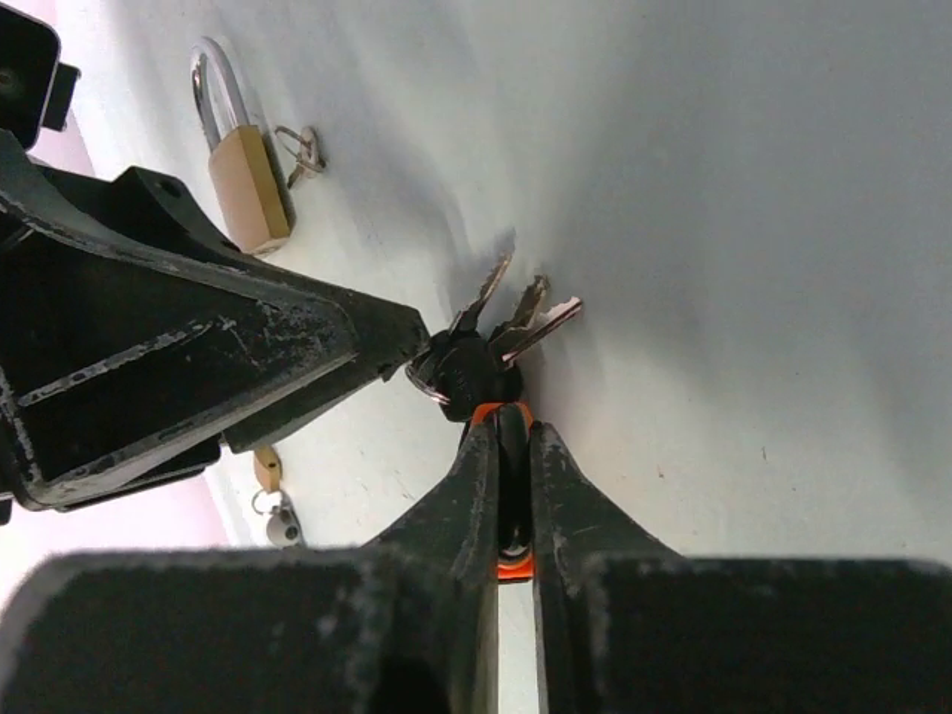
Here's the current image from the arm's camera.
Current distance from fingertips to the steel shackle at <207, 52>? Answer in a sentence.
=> It measures 27.4 cm.
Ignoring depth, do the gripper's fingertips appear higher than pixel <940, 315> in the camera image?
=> No.
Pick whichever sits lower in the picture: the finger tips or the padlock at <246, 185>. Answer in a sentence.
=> In the picture, the finger tips appear lower than the padlock at <246, 185>.
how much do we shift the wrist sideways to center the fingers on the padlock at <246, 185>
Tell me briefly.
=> Maybe 12.2 cm left.
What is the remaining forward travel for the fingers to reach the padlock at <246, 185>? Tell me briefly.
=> Roughly 15.8 cm.
